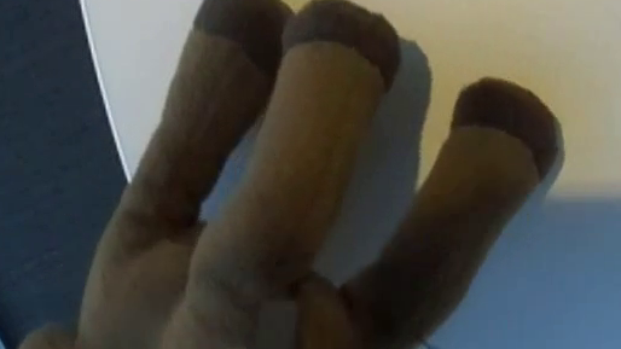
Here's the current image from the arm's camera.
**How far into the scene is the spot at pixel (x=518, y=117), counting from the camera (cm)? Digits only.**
24.6

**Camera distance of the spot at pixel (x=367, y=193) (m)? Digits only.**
0.276

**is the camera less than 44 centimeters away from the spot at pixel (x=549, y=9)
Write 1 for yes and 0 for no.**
1

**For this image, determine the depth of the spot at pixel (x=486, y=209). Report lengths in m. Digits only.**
0.235

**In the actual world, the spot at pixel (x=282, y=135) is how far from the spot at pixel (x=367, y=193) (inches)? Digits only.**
2.6

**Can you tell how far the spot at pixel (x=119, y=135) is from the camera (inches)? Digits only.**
11.8

